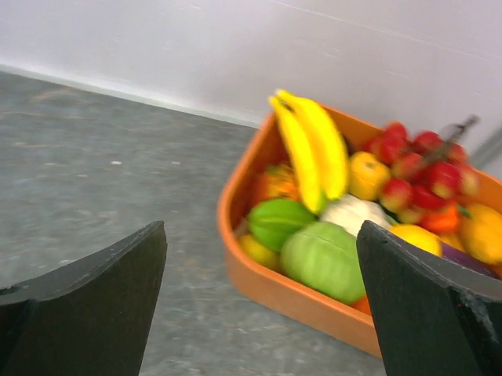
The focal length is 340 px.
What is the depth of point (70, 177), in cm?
53.8
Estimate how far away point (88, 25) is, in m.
0.57
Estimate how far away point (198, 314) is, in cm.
46.2
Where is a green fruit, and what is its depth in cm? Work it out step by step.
Pixel: (318, 254)
Edge pixels: (315, 289), (343, 228)
Size in the image = √((343 − 315)² + (289 − 228)²) = 67 px
True size ≈ 7.0 cm
Depth = focal length × true size / size in the image = 340 × 7.0 / 67 = 35.5 cm
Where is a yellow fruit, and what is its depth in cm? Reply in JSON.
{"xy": [411, 233], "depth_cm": 38.1}
